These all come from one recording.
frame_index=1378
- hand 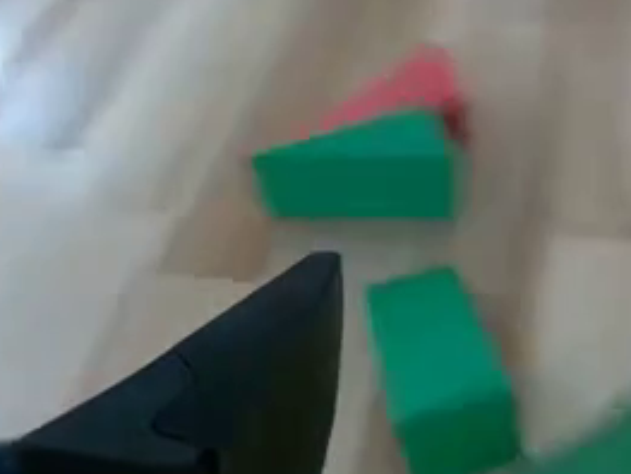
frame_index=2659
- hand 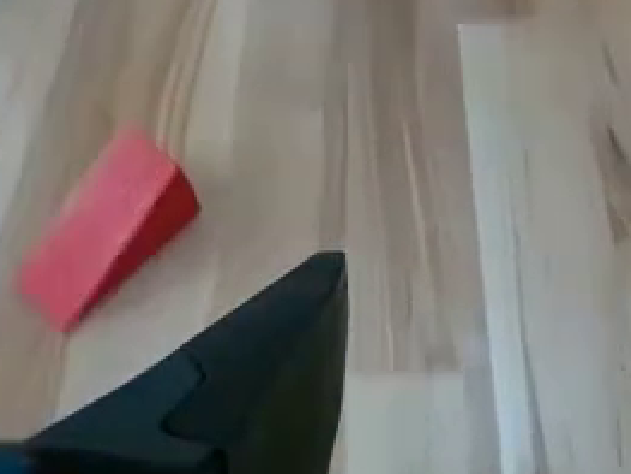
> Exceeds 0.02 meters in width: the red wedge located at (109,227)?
Yes.
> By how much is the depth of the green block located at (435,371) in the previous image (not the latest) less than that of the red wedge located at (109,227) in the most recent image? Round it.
0.05 meters.
